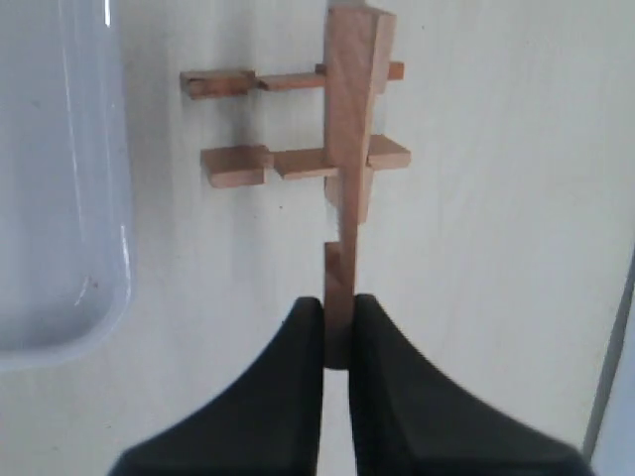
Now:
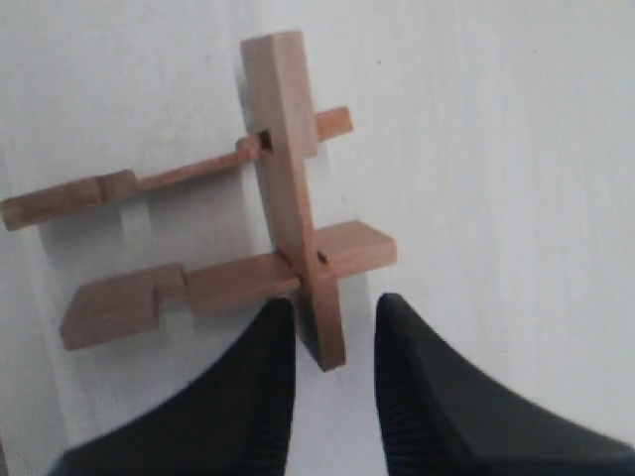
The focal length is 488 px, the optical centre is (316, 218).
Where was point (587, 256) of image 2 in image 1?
[518, 195]
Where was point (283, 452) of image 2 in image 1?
on the gripper
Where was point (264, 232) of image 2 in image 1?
[320, 132]
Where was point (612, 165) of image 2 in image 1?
[553, 136]
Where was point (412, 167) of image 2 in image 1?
[424, 109]
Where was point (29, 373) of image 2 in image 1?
[157, 191]
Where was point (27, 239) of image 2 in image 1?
[171, 102]
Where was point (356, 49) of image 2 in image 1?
[410, 16]
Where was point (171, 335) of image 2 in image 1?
[247, 187]
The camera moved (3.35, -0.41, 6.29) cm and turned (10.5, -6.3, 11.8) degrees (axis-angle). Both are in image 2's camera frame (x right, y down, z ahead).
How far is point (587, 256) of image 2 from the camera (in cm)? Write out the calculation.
Match in image 1: (518, 195)
Lens distortion: small
With the camera's turn undone = (518, 195) rotated by (-10.5, 6.3, -11.8) degrees = (584, 236)
Shift in y = 236 − 256 = -20 px
Pixels from centre = 236 − 218 = 18 px
Depth = (focal length × move down − pixels from centre × move ahead) / shift = (488 × (-0.41) − 18 × 6.29) / (-20) = (-200.08 − 113.22) / (-20) = -313.3 / (-20) = 15.7 cm
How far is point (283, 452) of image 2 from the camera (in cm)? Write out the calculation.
Match in image 1: it moves with the camera, so can't triangulate
Depth by eye ≈ 9.8 cm
